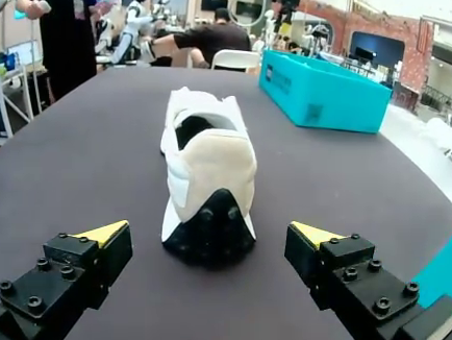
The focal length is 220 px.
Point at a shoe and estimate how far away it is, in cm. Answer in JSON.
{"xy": [205, 144], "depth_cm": 15.2}
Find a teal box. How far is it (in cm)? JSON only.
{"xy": [318, 93], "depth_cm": 44.6}
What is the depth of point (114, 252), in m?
0.091
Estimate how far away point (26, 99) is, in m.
1.560
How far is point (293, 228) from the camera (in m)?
0.099
